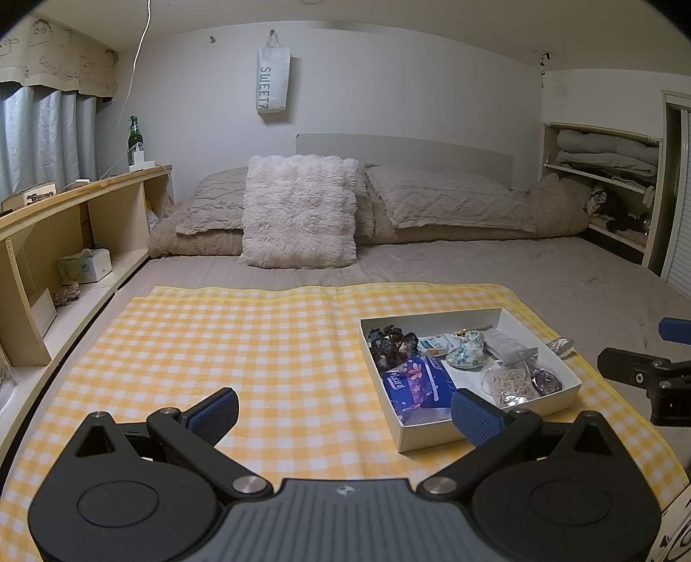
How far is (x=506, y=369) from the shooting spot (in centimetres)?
48.0

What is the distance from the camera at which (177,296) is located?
72.9cm

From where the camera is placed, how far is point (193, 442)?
75 mm

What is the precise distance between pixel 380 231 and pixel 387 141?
1.753 ft

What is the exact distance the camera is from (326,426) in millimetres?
422

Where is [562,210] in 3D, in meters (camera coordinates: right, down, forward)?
(1.068, -0.517, 1.258)

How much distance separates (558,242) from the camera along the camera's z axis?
1.224 m

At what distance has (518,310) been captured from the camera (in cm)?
72.2

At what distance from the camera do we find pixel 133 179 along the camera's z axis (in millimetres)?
801

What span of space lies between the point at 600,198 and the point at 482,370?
1524 mm

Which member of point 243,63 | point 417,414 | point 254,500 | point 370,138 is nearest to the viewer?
point 254,500

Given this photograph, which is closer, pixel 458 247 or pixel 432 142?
pixel 458 247

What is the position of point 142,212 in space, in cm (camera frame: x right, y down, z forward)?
(-70.3, -36.2, 91.9)

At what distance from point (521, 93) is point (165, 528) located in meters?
2.016

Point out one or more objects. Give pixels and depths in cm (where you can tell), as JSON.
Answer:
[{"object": "yellow checked cloth", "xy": [242, 345], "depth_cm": 58.9}, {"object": "tissue box", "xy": [83, 266], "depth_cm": 69.7}, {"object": "small foil wrapper", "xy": [561, 345], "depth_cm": 54.1}, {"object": "white box", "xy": [547, 407], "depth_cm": 39.5}, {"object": "blue tissue pack", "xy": [417, 384], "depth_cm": 43.1}, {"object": "wooden shelf", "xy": [64, 241]}]

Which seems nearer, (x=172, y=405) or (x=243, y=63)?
(x=172, y=405)

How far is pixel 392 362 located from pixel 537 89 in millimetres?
1864

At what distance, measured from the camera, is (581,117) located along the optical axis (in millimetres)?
1096
